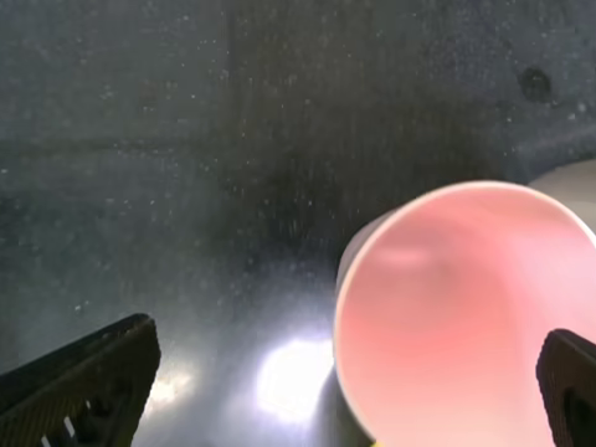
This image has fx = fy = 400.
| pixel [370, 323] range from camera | 17.8 centimeters |
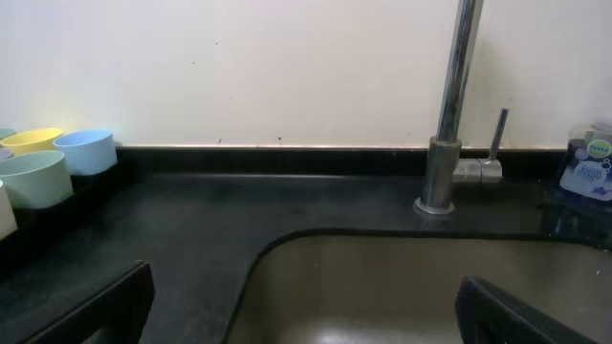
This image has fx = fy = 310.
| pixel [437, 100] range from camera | 44.9 centimeters |
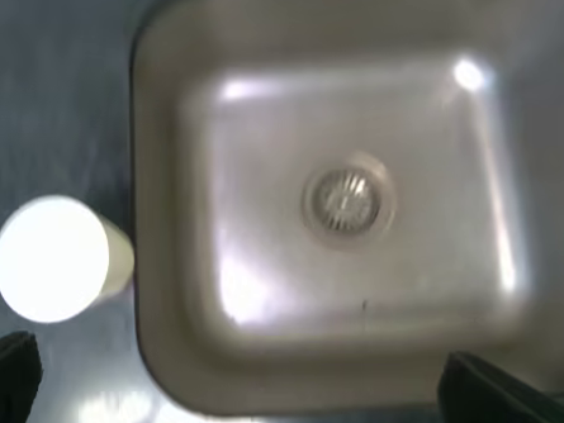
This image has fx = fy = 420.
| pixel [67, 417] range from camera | 30.8 centimeters |
